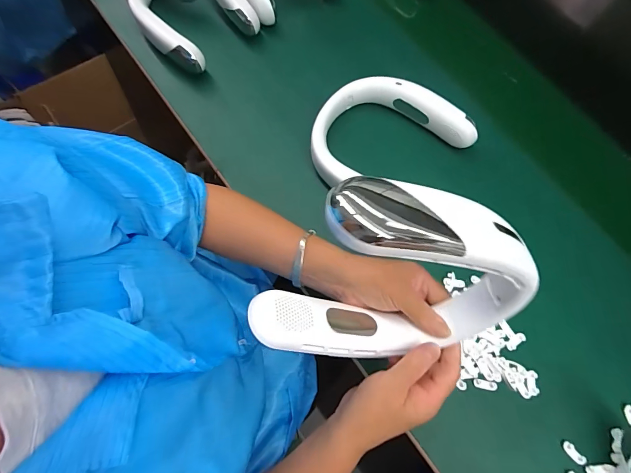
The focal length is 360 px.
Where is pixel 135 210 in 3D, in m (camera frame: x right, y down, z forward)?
(-0.157, -0.022, 0.312)

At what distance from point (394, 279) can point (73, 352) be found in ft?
0.854

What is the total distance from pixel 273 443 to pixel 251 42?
0.602 metres

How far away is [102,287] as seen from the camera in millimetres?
251

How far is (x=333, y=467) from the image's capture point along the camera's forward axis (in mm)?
334

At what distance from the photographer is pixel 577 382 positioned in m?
0.449

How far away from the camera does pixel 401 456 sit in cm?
103.3

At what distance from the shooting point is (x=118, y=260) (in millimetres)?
263

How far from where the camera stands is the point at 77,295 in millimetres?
235

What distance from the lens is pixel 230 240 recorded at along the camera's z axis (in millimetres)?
420

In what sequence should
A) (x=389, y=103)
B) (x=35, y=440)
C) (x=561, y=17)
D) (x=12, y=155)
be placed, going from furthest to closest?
(x=561, y=17) → (x=389, y=103) → (x=12, y=155) → (x=35, y=440)

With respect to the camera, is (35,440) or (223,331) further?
(223,331)

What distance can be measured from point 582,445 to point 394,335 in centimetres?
29.2

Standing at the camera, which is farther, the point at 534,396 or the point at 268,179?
the point at 268,179

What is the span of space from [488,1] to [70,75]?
1.364 m

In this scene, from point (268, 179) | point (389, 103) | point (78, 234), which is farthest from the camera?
point (268, 179)

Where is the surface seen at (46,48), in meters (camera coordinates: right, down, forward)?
(-0.746, -0.521, 0.994)

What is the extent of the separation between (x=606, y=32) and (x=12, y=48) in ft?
6.004

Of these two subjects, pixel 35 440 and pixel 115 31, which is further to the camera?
pixel 115 31

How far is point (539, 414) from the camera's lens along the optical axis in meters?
0.436

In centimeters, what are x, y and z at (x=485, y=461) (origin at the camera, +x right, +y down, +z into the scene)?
(20.0, 26.4, 42.1)

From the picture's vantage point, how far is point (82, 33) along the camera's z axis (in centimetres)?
100.1

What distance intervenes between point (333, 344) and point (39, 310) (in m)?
0.217
